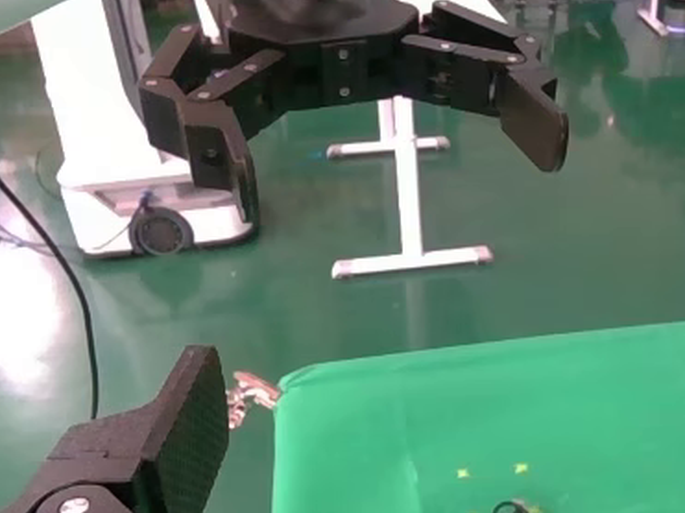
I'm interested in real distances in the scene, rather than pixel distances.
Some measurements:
The spot at pixel (x=54, y=493) and the spot at pixel (x=648, y=274) sit about 128 centimetres from each other.
From the camera's viewpoint, the closer of the spot at pixel (x=471, y=309) and the spot at pixel (x=54, y=493) is the spot at pixel (x=54, y=493).
Looking through the camera, the spot at pixel (x=119, y=382) is about 116 centimetres away.
Seen from the camera, the spot at pixel (x=368, y=203) lies further off than the spot at pixel (x=648, y=274) by about 35 centimetres.
From the camera's viewpoint, the farther of the spot at pixel (x=663, y=288) and the spot at pixel (x=606, y=235) is the spot at pixel (x=606, y=235).
The real-world distance between the spot at pixel (x=119, y=382) and the spot at pixel (x=471, y=309) is approximately 52 centimetres.
